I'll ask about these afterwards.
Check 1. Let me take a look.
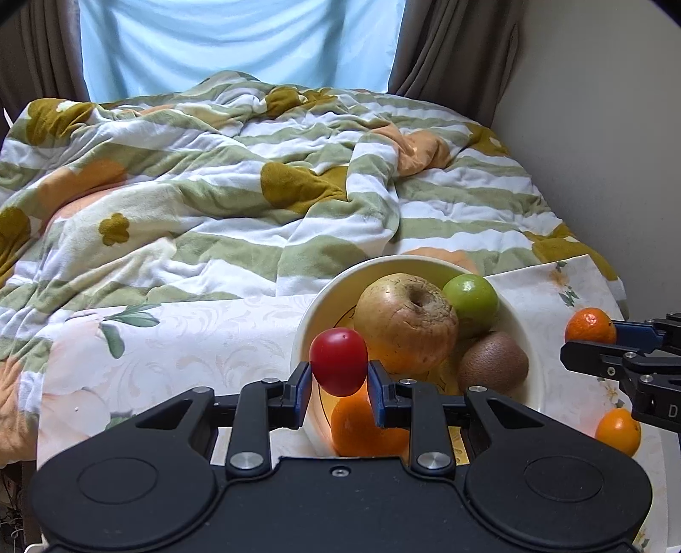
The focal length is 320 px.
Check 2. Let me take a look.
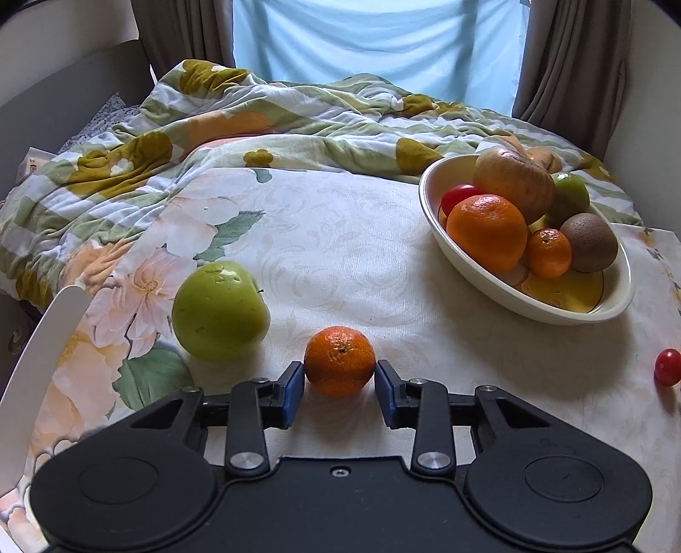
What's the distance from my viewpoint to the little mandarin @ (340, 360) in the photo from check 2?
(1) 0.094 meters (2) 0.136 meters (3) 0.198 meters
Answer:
2
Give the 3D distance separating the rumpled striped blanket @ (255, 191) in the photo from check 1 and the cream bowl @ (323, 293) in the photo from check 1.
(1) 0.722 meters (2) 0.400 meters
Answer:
2
